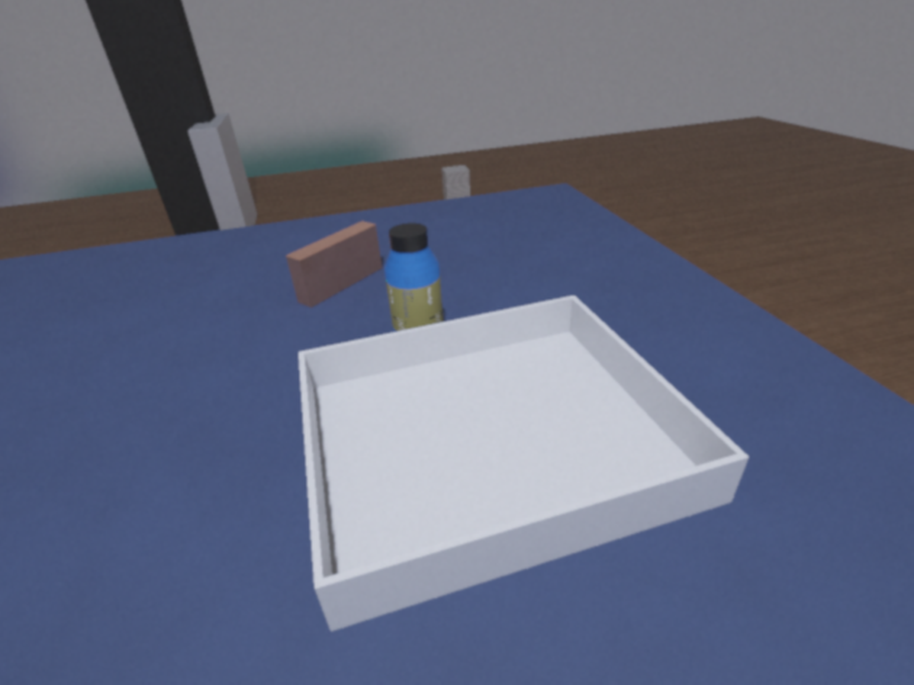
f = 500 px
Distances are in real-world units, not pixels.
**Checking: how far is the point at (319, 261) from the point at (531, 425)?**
271mm.

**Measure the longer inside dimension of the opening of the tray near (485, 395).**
216mm.

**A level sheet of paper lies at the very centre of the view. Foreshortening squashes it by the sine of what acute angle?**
34 degrees.

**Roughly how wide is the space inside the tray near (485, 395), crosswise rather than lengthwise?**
180mm.

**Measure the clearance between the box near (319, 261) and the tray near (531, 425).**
132mm.

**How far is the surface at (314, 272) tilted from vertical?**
0 degrees.

